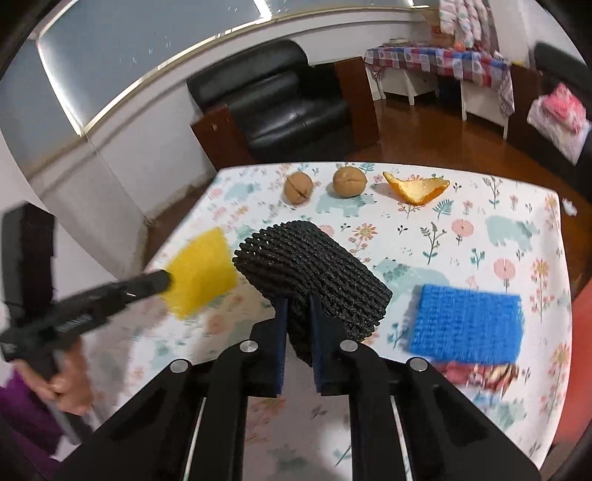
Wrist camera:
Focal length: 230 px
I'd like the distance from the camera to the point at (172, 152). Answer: 141.9 cm.
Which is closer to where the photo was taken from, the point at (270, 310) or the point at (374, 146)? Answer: The point at (270, 310).
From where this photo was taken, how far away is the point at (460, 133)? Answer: 104.6 cm.
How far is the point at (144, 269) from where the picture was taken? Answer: 125.7 cm.
